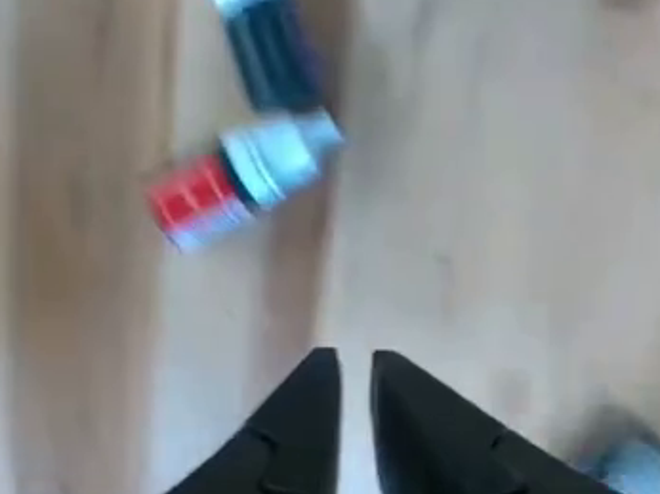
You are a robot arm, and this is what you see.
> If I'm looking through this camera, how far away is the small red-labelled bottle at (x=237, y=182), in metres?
0.142 metres
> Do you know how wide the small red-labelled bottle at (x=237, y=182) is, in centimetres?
2.0 centimetres
